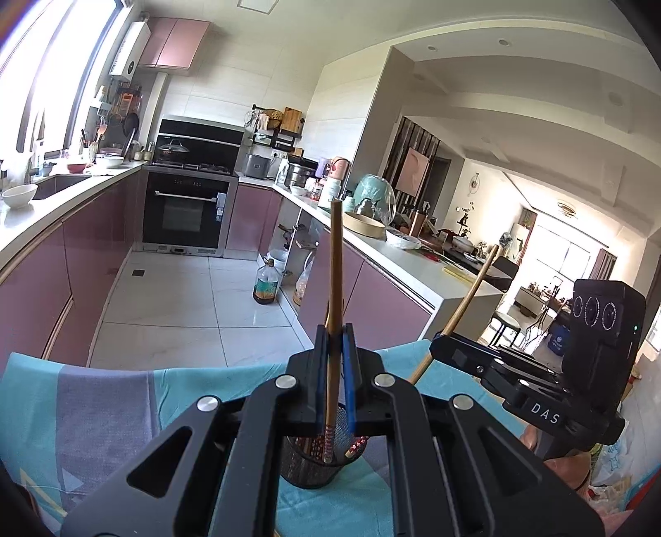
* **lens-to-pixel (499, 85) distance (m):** 1.39
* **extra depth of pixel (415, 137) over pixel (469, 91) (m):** 1.51
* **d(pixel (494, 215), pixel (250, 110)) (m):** 4.96
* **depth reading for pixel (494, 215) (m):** 4.55
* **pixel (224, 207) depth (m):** 2.03
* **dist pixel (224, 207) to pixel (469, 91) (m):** 2.62
